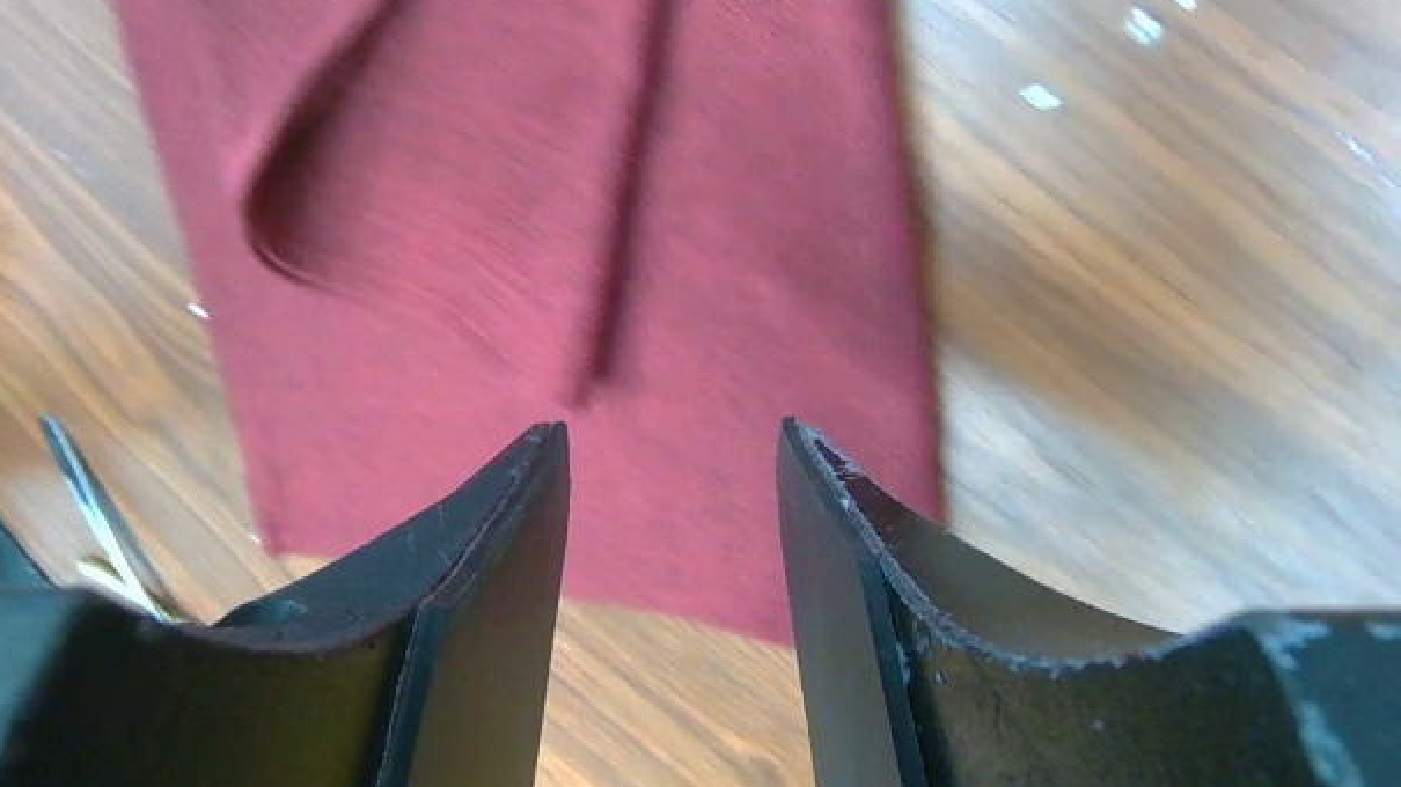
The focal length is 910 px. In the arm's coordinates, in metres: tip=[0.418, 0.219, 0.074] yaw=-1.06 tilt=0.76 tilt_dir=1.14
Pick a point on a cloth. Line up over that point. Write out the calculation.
Cloth: pixel (508, 49)
Where the gripper would land: (808, 343)
Offset right in the image ≈ -0.079 m
Offset up in the image ≈ 0.062 m
Image right, in the arm's axes = (cos(yaw), sin(yaw)) = (cos(-1.06), sin(-1.06)) = (0.489, -0.872)
Image up, in the arm's axes = (-sin(yaw), cos(yaw)) = (0.872, 0.489)
Move = offset right × image right + offset up × image up = -0.079 × (0.489, -0.872) + 0.062 × (0.872, 0.489) = (0.015, 0.099) m
New position = tip + move = (0.418, 0.219) + (0.015, 0.099) = (0.433, 0.318) m
Distance to move = √(0.015² + 0.099²) = 0.100 m
Lined up to begin with (within 0.02 m)? 0.100 ≥ 0.02, so no
